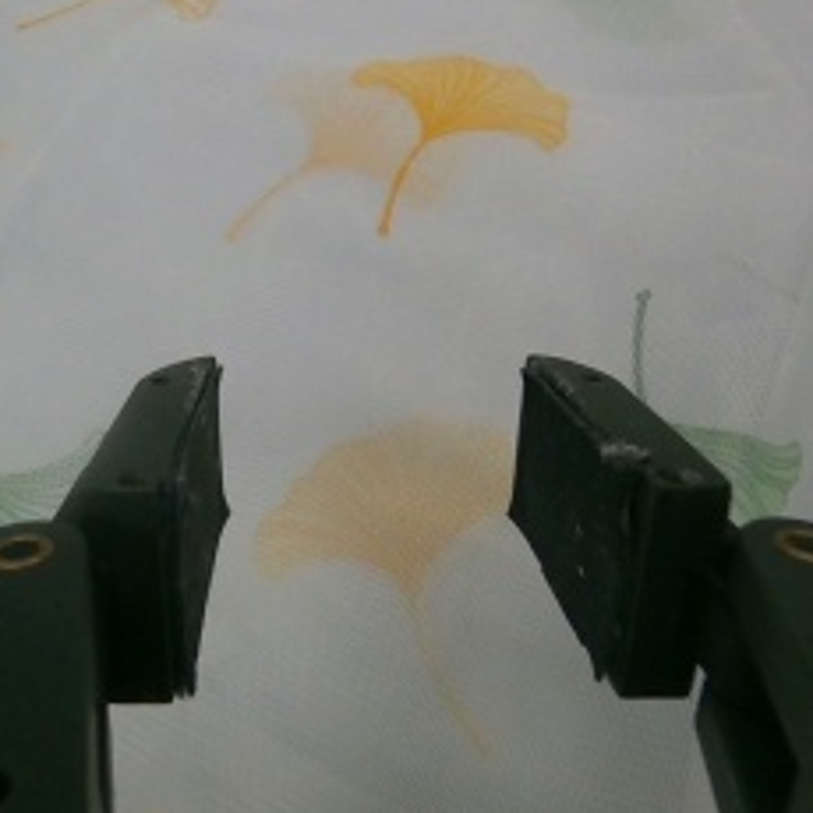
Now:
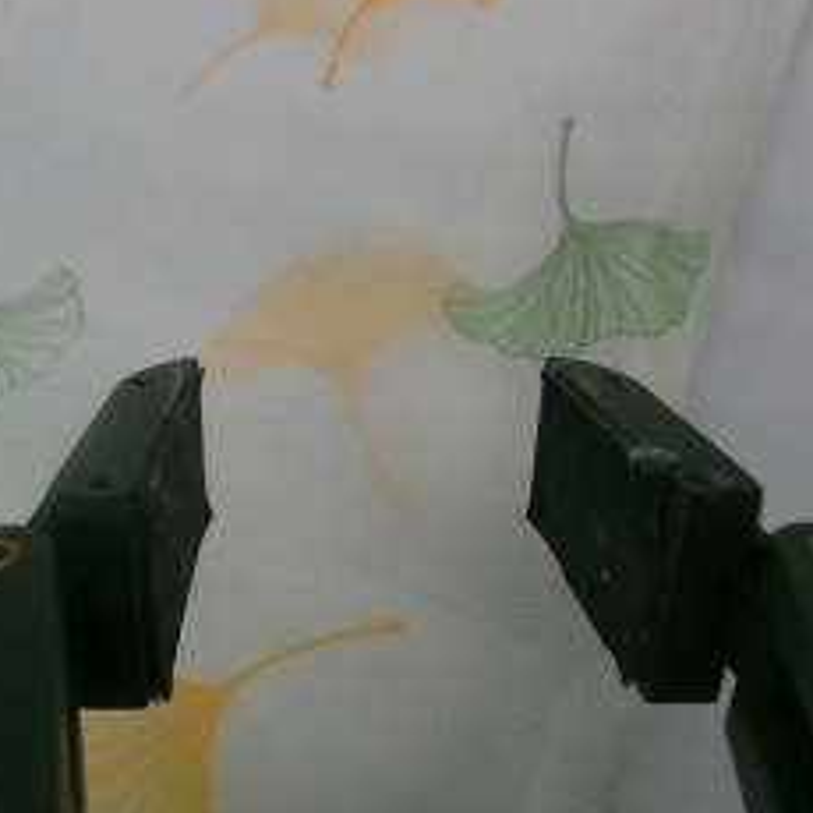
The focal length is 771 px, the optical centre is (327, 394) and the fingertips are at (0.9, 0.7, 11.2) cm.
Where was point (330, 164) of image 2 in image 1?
[387, 323]
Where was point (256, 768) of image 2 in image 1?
out of view
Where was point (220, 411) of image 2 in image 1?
[272, 610]
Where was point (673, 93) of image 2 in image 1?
[753, 262]
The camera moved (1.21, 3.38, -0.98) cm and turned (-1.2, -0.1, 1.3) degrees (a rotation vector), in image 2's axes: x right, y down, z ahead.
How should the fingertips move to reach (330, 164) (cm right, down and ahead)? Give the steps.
In image 1: (387, 323)
Lens distortion: small
Corrected for the turn = (387, 323) rotated by (1.2, 0.1, -1.3) degrees = (387, 305)
Parallax in y = 305 - 164 = 141 px
Pixels from centre = 305 - 394 = -89 px
Depth = (focal length * move down - pixels from centre * move ahead) / parallax = (771 * 3.38 - (-89) * (-0.98)) / 141 = (2605.98 - 87.22) / 141 = 2518.76 / 141 = 17.9 cm
Right of the camera = (x - centre x) * depth / focal length = (330 - 327) * 17.9 / 771 = 0.1 cm
Down from the camera = (y - centre y) * depth / focal length = (164 - 394) * 17.9 / 771 = -5.3 cm
Offset = (right, down, depth) - fingertips = (0.1, -5.3, 17.9) - (0.9, 0.7, 11.2) = (-0.8, -6.0, 6.7) cm
Between the fingers? no
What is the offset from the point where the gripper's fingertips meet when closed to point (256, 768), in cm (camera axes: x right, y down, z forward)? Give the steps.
In image 1: out of view, so can't triangulate
Depth: about 12.1 cm
Right of the camera = (x - centre x) * depth / focal length = (256 - 327) * 12.1 / 771 = -1.1 cm
Down from the camera = (y - centre y) * depth / focal length = (768 - 394) * 12.1 / 771 = 5.9 cm
Offset = (right, down, depth) - fingertips = (-1.1, 5.9, 12.1) - (0.9, 0.7, 11.2) = (-2.0, 5.2, 0.9) cm
Between the fingers? no
